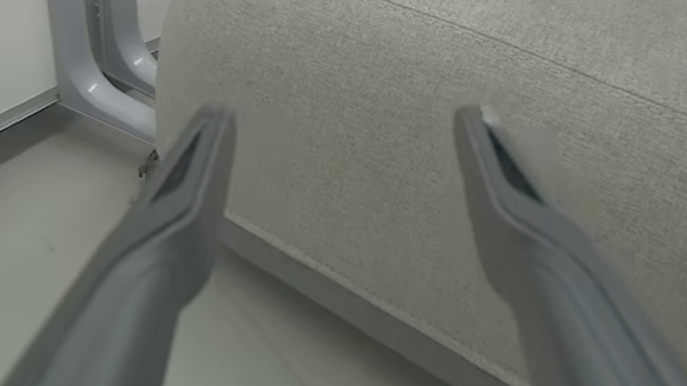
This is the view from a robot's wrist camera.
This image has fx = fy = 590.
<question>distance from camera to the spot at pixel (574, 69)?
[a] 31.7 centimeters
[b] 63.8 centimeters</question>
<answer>[a]</answer>
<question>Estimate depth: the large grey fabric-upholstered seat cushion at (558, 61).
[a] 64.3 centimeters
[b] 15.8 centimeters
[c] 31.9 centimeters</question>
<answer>[c]</answer>
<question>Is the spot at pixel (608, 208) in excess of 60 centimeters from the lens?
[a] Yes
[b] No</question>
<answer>[b]</answer>
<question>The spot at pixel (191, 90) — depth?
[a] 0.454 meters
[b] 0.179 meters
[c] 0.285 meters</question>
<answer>[a]</answer>
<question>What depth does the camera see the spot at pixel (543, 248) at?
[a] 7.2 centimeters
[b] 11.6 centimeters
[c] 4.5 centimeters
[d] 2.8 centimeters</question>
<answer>[a]</answer>
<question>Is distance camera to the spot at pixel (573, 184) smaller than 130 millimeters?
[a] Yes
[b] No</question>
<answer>[b]</answer>
